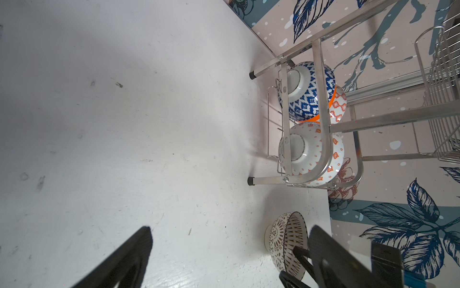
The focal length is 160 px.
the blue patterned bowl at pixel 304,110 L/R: Right
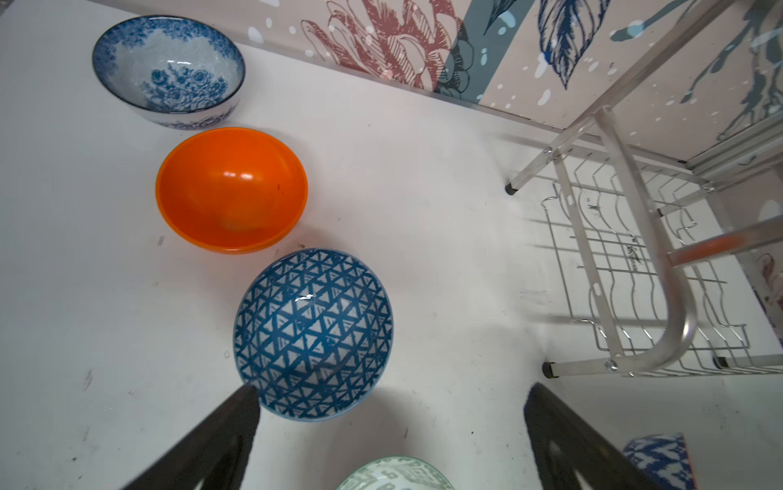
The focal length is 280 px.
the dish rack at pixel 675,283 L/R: Right
